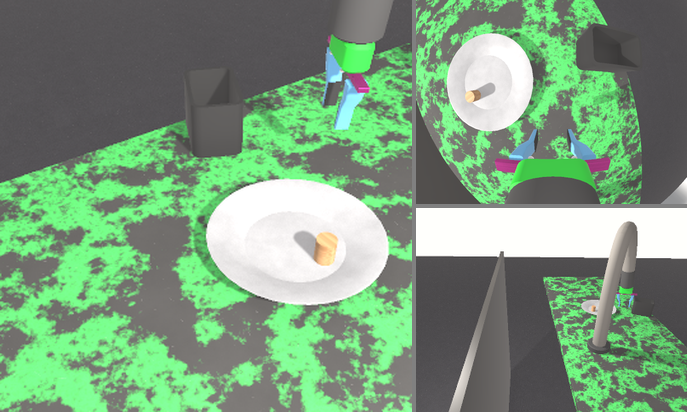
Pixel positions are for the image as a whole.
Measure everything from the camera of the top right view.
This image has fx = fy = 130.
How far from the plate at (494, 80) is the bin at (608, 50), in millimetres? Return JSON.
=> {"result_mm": 231}
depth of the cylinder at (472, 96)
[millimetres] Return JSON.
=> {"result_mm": 191}
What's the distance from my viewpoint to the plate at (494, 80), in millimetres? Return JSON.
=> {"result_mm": 215}
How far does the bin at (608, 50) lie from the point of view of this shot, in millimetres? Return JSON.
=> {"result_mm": 223}
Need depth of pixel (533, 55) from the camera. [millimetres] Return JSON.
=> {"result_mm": 218}
